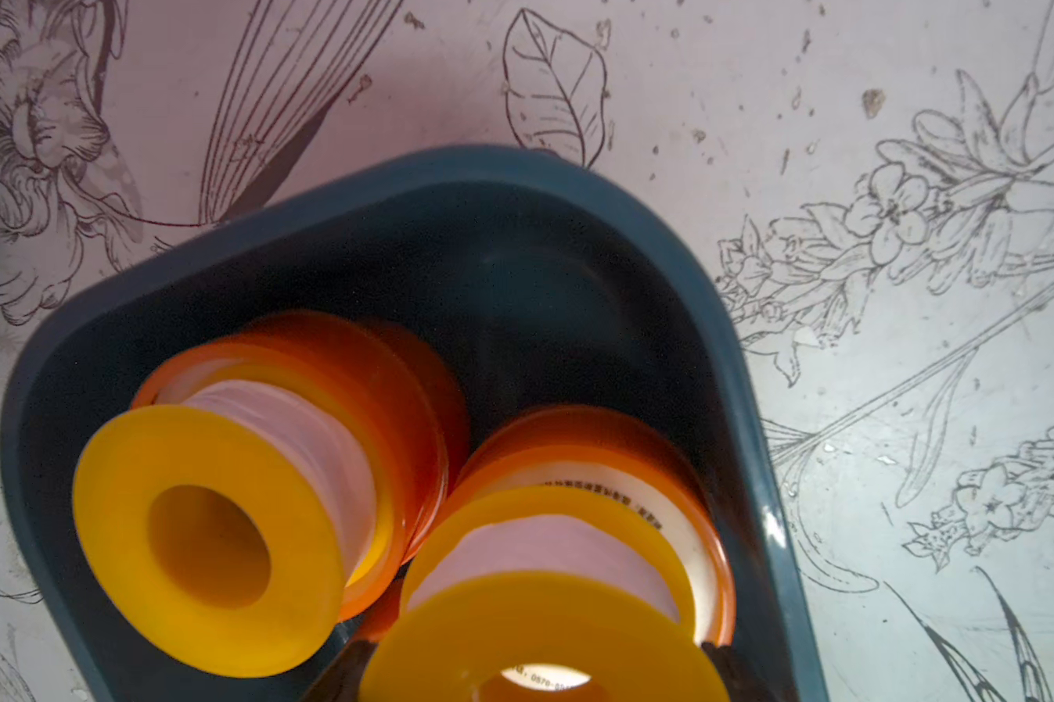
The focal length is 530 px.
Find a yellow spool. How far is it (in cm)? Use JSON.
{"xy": [205, 531], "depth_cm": 11.4}
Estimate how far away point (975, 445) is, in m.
0.15
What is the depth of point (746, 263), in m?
0.15
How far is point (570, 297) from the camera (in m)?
0.15
